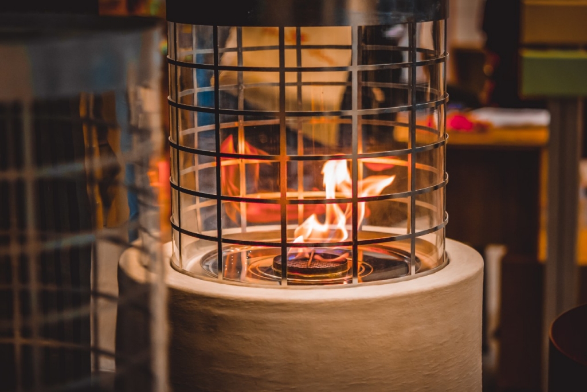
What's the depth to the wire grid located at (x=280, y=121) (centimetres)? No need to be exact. 175 centimetres.
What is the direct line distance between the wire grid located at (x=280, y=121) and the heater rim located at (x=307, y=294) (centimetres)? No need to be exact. 25 centimetres.
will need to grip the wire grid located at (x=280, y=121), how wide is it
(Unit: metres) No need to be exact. 0.38 metres.
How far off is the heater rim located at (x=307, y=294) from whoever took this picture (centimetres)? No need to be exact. 175 centimetres.
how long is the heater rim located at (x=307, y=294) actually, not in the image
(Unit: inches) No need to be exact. 20 inches.
